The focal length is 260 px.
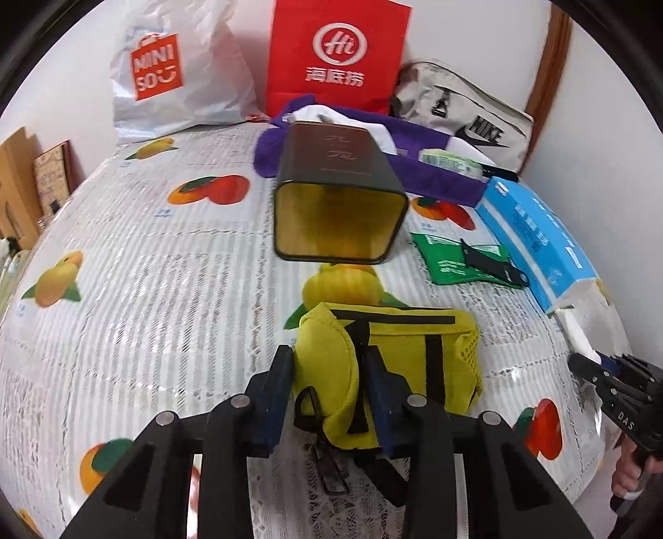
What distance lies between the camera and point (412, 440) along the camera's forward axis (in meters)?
0.063

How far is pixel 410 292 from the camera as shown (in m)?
0.174

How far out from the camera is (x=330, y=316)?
0.376ft

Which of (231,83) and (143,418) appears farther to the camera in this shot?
(231,83)

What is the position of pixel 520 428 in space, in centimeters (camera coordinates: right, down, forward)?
(13.1, 9.5, 11.5)

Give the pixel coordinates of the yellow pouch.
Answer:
(391, 366)

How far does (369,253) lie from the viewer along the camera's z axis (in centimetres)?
17.5

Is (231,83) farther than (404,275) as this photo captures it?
Yes

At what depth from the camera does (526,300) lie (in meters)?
0.191

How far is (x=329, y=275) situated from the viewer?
0.171m

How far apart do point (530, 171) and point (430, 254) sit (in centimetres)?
72.9

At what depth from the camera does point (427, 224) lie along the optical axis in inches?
9.03

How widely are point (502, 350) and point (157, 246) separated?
0.272m

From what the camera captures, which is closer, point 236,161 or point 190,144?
point 236,161

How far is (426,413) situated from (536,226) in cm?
23.5

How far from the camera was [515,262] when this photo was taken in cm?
22.0

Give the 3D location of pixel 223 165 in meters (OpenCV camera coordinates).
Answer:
(-0.115, -0.137, 0.244)

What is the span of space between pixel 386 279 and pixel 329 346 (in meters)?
0.087
